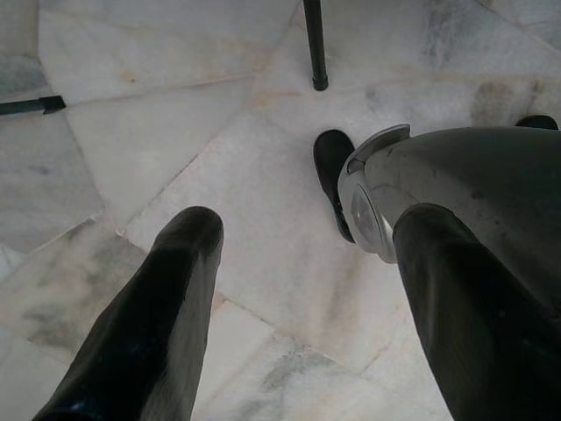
Question: Find the depth of the spot at pixel (x=404, y=57). Measure in mm.
Answer: 556

Question: What's the z-distance of the spot at pixel (x=273, y=286) from the camera, in mm?
Answer: 630

Question: How far off is the spot at pixel (x=131, y=118) from whoever took this picture, in mm?
Answer: 583

Question: What's the z-distance of the spot at pixel (x=323, y=219) from the camera, in mm?
Answer: 608

Question: What's the range from the camera to the spot at pixel (x=91, y=246), in mm?
Answer: 626

Question: Report the point-to-point distance between the spot at pixel (x=110, y=205) and the spot at pixel (x=91, y=246). Measure in mm.
Answer: 85

Question: How far into the scene is the spot at pixel (x=110, y=205), counting from the camera, in mm?
Answer: 611

Question: What distance separates the spot at pixel (x=319, y=310) from the camera, in mm?
Answer: 636

